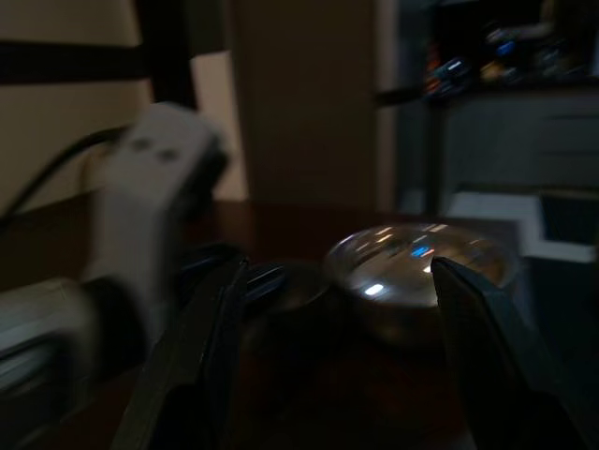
Which object has the greater depth, the bowl seen at (412, 262) or the spot at (176, 214)?
(A) the bowl seen at (412, 262)
(B) the spot at (176, 214)
Answer:
A
Work out how far the spot at (353, 276) is from the camera's viewpoint.
(A) 3.689 m
(B) 0.821 m
(C) 1.740 m
(D) 0.387 m
Answer:
D
Camera-to-spot at (533, 372) range?
(A) 0.032 m
(B) 0.016 m
(C) 0.066 m
(D) 0.135 m
Answer:
C
Report the depth value at the spot at (487, 277).
(A) 0.236 m
(B) 0.110 m
(C) 0.345 m
(D) 0.161 m
Answer:
C
